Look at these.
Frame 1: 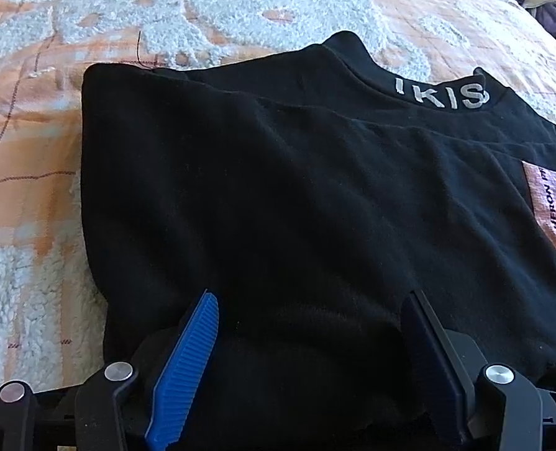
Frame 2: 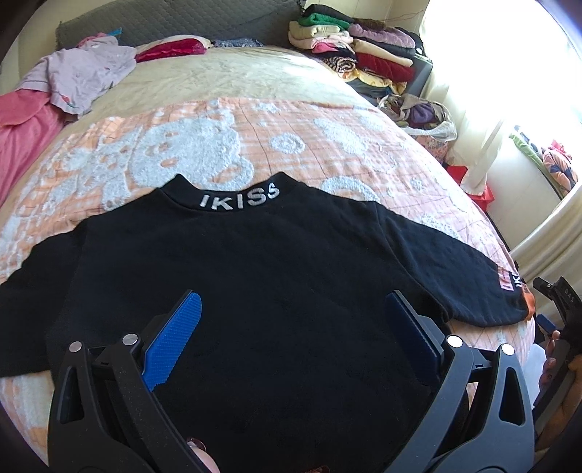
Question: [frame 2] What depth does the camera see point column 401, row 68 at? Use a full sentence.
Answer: From the lens, point column 401, row 68 is about 118.8 centimeters away.

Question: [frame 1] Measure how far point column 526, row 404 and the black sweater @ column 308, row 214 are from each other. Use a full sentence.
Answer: A string stretched from point column 526, row 404 to the black sweater @ column 308, row 214 would measure 9.4 centimeters.

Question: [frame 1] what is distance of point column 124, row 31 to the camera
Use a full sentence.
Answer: Along the camera's viewing axis, point column 124, row 31 is 22.3 centimeters out.

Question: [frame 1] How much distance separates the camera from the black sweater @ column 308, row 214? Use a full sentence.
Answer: The image puts the black sweater @ column 308, row 214 at a depth of 13.4 centimeters.

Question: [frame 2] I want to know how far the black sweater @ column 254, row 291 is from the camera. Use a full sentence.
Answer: The depth at the black sweater @ column 254, row 291 is 19.0 centimeters.

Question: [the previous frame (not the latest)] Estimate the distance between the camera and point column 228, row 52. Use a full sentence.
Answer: Along the camera's viewing axis, point column 228, row 52 is 22.5 centimeters out.

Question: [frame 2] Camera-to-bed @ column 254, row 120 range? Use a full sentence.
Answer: The bed @ column 254, row 120 appears at a camera distance of 40.7 centimeters.

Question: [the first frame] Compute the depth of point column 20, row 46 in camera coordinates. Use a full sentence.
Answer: The range from the camera to point column 20, row 46 is 20.1 centimeters.

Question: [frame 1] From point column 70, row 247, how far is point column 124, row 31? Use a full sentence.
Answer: A straight line from point column 70, row 247 to point column 124, row 31 would be 16.6 centimeters long.

